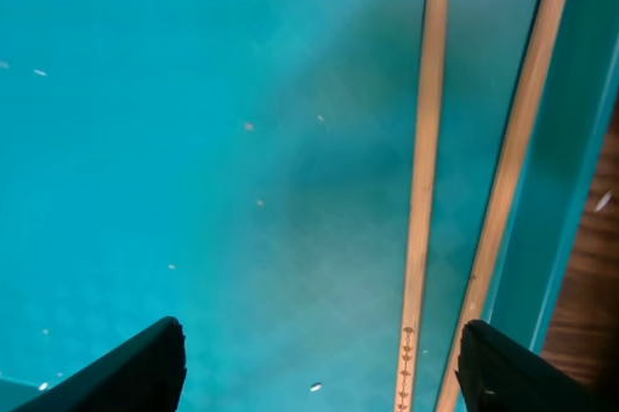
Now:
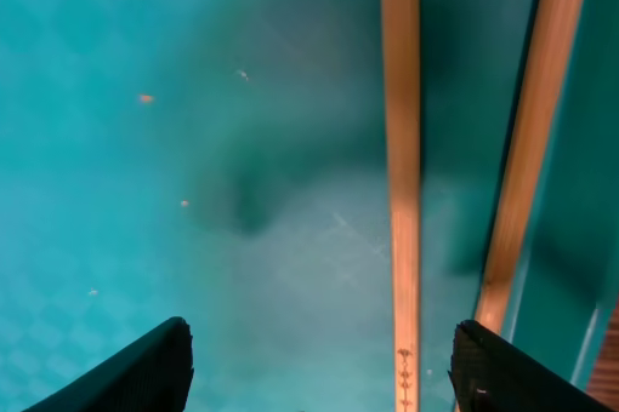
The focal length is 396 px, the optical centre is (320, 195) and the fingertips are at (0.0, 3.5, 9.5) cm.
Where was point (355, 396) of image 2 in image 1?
[364, 371]
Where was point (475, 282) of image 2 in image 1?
[464, 277]
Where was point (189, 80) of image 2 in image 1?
[280, 117]
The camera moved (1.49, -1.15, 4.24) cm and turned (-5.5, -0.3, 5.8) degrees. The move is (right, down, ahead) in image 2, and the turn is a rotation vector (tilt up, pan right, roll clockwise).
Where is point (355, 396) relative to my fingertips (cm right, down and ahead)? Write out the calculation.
Same point in image 1: (364, 371)
Lens distortion: small
Corrected for the turn = (364, 371) rotated by (5.5, 0.3, -5.8) degrees = (380, 322)
Shift in y = 322 - 396 = -74 px
Pixels from centre = 322 - 195 = 127 px
Depth = (focal length * move down - pixels from centre * move ahead) / shift = (396 * (-1.15) - 127 * 4.24) / (-74) = (-455.4 - 538.48) / (-74) = -993.88 / (-74) = 13.4 cm
Right of the camera = (x - centre x) * depth / focal length = (355 - 320) * 13.4 / 396 = 1.2 cm
Down from the camera = (y - centre y) * depth / focal length = (396 - 195) * 13.4 / 396 = 6.8 cm
Offset = (right, down, depth) - fingertips = (1.2, 6.8, 13.4) - (0.0, 3.5, 9.5) = (1.2, 3.3, 3.9) cm
Would closing now pinch that exact spot? no
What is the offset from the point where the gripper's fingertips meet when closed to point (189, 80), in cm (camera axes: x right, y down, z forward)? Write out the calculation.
Same point in image 1: (280, 117)
Lens distortion: small
Corrected for the turn = (280, 117) rotated by (5.5, 0.3, -5.8) degrees = (271, 81)
Shift in x = 271 - 189 = 82 px
Pixels from centre = 271 - 320 = -49 px
Depth = (focal length * move right - pixels from centre * move ahead) / shift = (396 * 1.49 - (-49) * 4.24) / 82 = (590.04 - (-207.76)) / 82 = 797.8 / 82 = 9.7 cm
Right of the camera = (x - centre x) * depth / focal length = (189 - 320) * 9.7 / 396 = -3.2 cm
Down from the camera = (y - centre y) * depth / focal length = (80 - 195) * 9.7 / 396 = -2.8 cm
Offset = (right, down, depth) - fingertips = (-3.2, -2.8, 9.7) - (0.0, 3.5, 9.5) = (-3.2, -6.3, 0.2) cm
Would closing now pinch that exact spot? no
